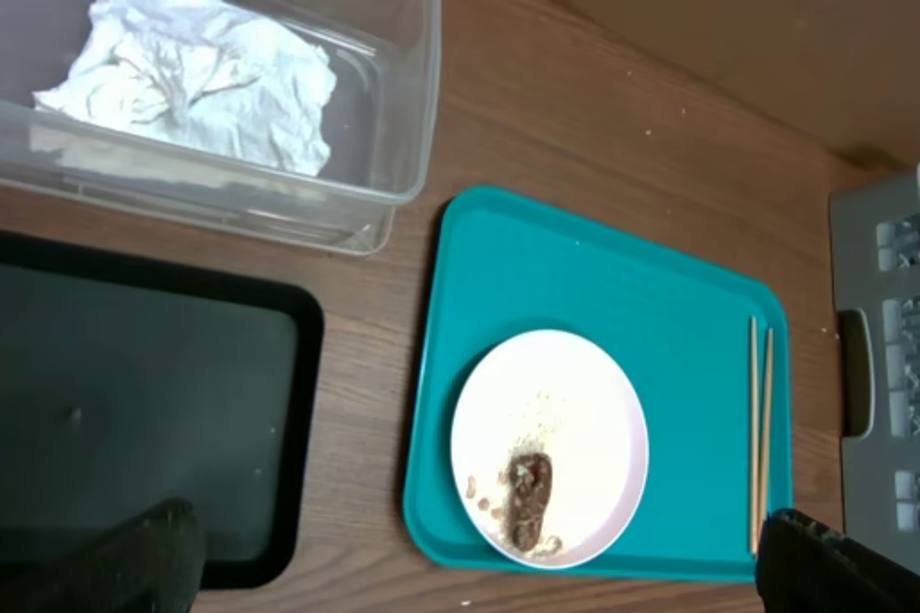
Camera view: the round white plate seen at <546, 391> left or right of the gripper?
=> Right
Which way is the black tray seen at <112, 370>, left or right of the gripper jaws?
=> Left
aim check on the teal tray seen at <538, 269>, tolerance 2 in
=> No
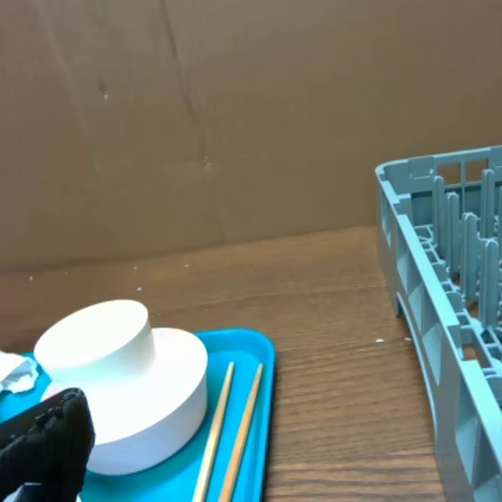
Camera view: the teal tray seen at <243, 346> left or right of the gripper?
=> Left
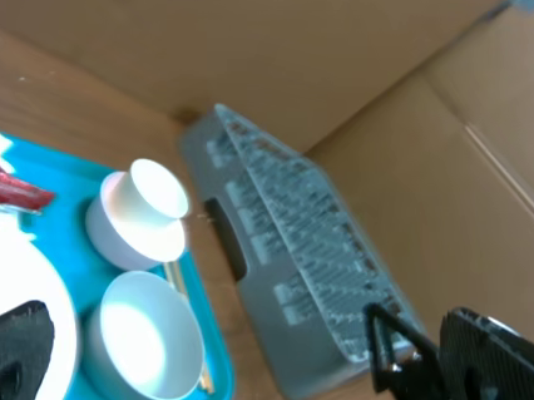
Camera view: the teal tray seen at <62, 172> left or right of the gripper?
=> Left
